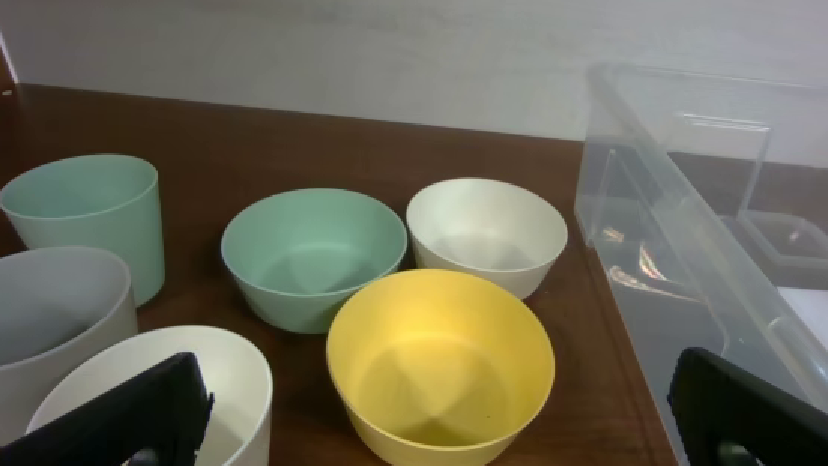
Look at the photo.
Operator: Advance the TCP 90 mm along its approach direction: would it remain short of the white cup at (47, 298)? (Y/N)
Robot: Y
Operator: does the gripper need to shift left to line up with the mint cup at (80, 202)
(Y/N)
Robot: Y
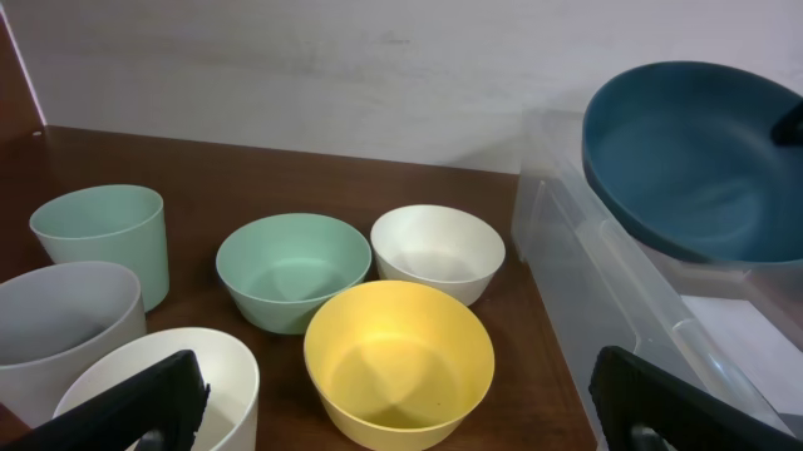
Operator: Advance the TCP 60 mm along its approach direction: would it remain short of the white cup at (70, 305)? (Y/N)
Robot: Y
Operator: does the gripper need to shift left to line up with the white cup at (70, 305)
(Y/N)
Robot: Y
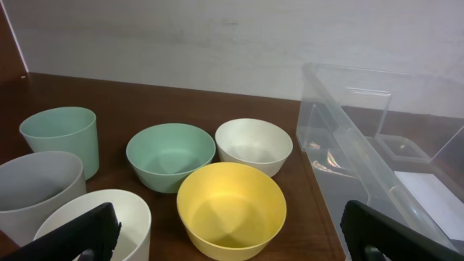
Operator: Advance the TCP 100 mm along its approach direction: would it remain short of the white cup at (131, 206)? (Y/N)
Robot: N
Operator: does the gripper need to shift left to line up with the white cup at (131, 206)
(Y/N)
Robot: Y
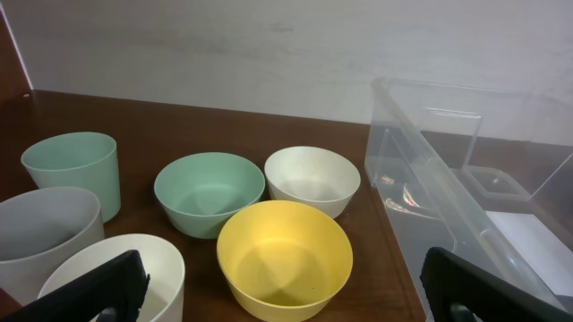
Operator: Advance the TCP 100 mm along its approach direction: would it remain short of the mint cup at (70, 160)? (Y/N)
Robot: Y
Operator: does the gripper need to shift left to line up with the white cup at (50, 217)
(Y/N)
Robot: Y
